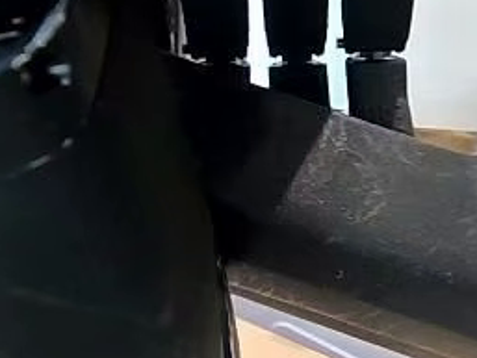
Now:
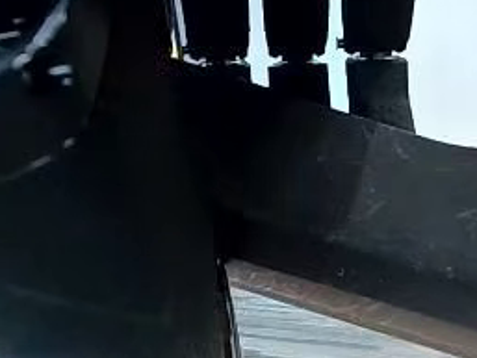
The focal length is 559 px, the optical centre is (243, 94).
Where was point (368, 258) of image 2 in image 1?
moved
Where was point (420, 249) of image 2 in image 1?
moved
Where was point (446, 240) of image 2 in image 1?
moved
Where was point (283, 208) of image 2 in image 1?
moved
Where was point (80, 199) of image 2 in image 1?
on the gripper
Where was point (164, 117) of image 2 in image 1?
on the gripper
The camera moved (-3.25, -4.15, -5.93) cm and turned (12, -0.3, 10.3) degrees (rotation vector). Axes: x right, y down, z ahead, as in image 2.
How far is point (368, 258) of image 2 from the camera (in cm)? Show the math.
In image 1: it moved, so can't triangulate
Estimated depth ~ 8.6 cm
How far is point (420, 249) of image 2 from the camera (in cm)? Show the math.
In image 1: it moved, so can't triangulate
Estimated depth ~ 8.7 cm
